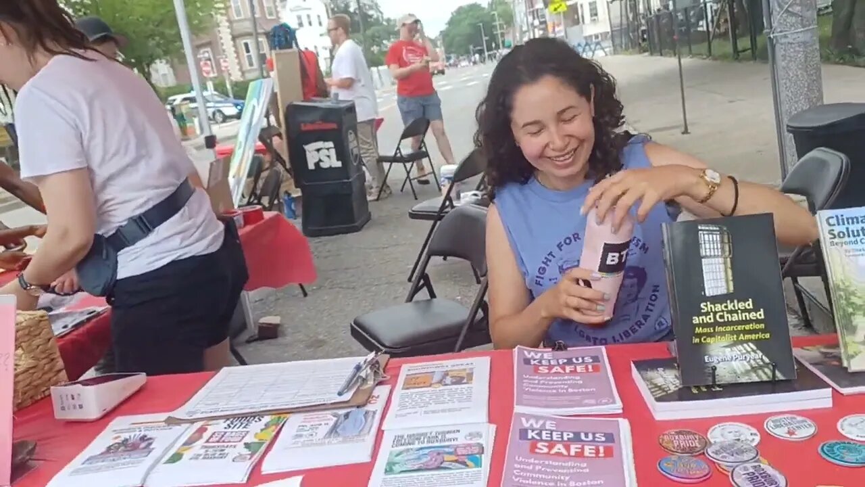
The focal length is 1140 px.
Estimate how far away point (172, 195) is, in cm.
206.5
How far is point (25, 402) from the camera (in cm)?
182.0
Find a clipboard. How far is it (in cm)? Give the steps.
Location: (347, 404)
Opposite edges: (165, 423), (386, 378)
Size in pixels = sqrt((386 - 165)**2 + (423 - 378)**2) = 226 px
Actual size ~ 33.4 cm
Depth = focal length * actual size / size in pixels = 1140 * 33.4 / 226 = 168.5 cm
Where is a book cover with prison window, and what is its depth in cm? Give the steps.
Location: (728, 302)
Opposite edges: (713, 218), (742, 381)
Size in pixels = sqrt((742 - 713)**2 + (381 - 218)**2) = 166 px
Actual size ~ 21.4 cm
Depth = focal length * actual size / size in pixels = 1140 * 21.4 / 166 = 147.0 cm
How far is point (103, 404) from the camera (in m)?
1.748
